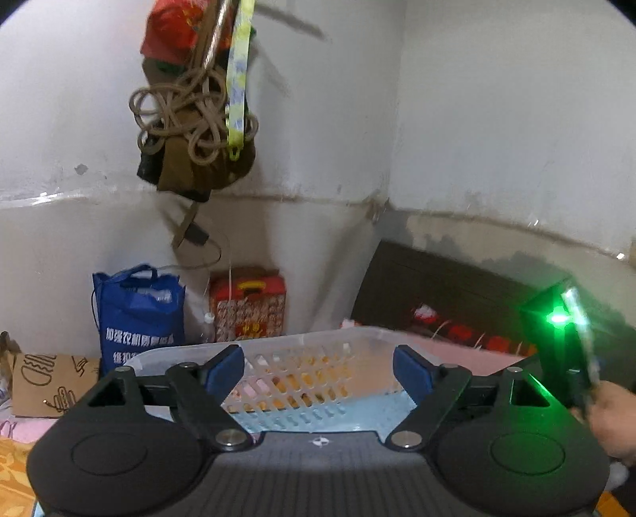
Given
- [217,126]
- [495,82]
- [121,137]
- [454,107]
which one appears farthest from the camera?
[454,107]

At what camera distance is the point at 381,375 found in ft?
1.093

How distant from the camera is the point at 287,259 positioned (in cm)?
106.8

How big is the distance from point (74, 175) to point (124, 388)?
809 millimetres

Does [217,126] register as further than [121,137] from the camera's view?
No

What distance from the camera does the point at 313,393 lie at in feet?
1.042

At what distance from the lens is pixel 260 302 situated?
991 millimetres

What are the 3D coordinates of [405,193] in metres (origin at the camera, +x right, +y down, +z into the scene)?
(0.380, -0.389, 1.215)

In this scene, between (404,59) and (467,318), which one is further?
(404,59)

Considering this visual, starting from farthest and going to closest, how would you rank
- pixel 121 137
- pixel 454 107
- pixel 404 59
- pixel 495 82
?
pixel 404 59
pixel 454 107
pixel 495 82
pixel 121 137

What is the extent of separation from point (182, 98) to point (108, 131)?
278 mm

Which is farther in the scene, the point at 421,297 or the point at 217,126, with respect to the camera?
the point at 421,297

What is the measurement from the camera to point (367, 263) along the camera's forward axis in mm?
1335

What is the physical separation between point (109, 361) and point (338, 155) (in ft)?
3.420

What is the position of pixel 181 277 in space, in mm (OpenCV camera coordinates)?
(-419, -16, 838)

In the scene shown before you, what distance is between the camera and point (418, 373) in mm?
113

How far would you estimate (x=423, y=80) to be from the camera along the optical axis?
1.046 metres

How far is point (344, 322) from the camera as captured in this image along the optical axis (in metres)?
1.252

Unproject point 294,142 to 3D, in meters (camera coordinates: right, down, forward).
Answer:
(-0.081, -0.481, 0.937)

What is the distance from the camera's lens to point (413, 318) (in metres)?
1.049

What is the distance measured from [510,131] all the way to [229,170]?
3.201 feet

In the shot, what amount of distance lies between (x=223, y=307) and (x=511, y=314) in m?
0.950

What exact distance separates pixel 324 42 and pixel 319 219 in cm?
71.8
